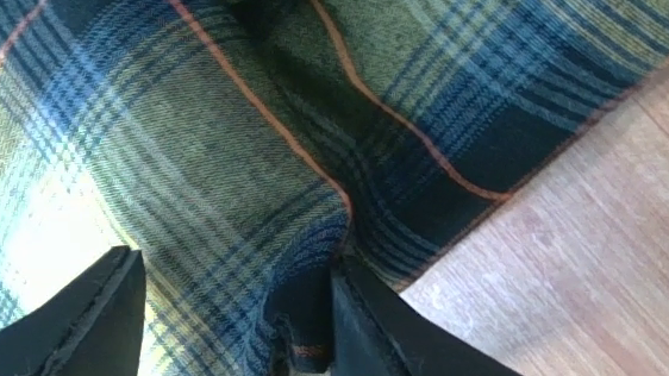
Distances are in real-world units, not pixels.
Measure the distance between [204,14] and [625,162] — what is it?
0.088 meters

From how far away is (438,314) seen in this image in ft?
0.679

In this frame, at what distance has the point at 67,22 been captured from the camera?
0.159 meters

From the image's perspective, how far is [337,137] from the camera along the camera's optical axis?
18.3cm

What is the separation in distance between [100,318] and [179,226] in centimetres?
4.4

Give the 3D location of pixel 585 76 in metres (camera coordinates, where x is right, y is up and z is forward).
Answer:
(0.042, 0.019, 0.139)

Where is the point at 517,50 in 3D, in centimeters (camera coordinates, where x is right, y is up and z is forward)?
(3.2, 2.4, 14.1)

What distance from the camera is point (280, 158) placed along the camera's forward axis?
151mm

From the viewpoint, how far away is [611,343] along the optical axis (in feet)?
0.577

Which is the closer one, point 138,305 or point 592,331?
point 138,305

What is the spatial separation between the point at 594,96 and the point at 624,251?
0.039 meters

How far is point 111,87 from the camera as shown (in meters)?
0.156

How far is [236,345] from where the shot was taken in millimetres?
151

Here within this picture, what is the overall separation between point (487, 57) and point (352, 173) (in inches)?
1.92

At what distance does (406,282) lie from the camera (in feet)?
0.612

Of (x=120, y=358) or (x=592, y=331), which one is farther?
(x=592, y=331)

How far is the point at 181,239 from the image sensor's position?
0.494ft

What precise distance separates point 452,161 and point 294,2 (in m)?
0.054

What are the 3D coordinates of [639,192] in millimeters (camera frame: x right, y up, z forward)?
(57, -1, 155)

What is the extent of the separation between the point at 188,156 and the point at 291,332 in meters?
0.040
